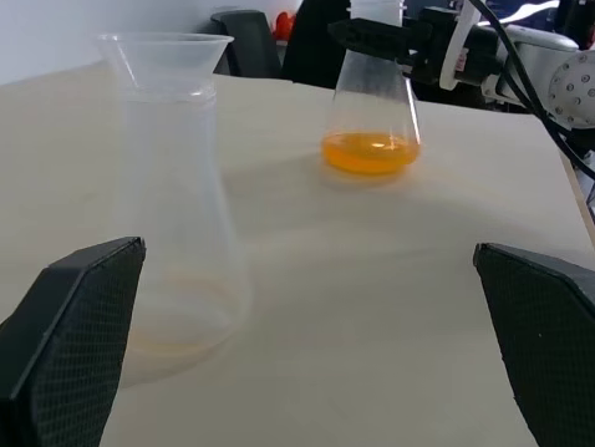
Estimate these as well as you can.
How wide must the gripper open to fit around the orange liquid (meters)?
0.036 metres
